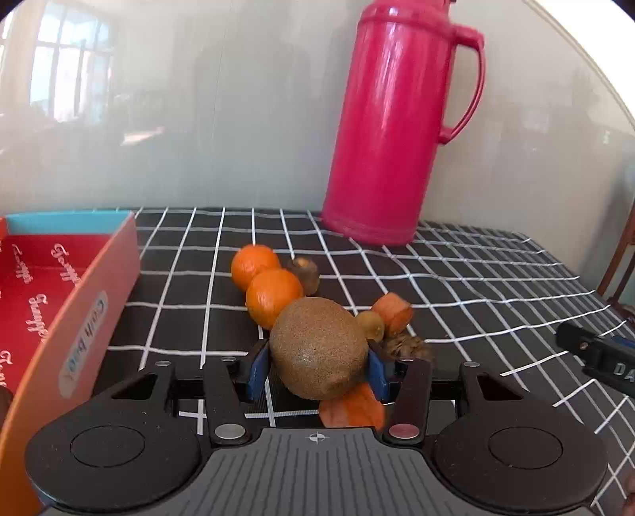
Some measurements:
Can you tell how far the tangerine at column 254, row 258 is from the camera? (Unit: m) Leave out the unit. 0.218
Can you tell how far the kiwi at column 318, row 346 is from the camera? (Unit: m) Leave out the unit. 0.124
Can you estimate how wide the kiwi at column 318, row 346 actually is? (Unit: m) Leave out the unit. 0.044
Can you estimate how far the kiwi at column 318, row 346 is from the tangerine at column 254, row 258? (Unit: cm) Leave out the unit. 11.4
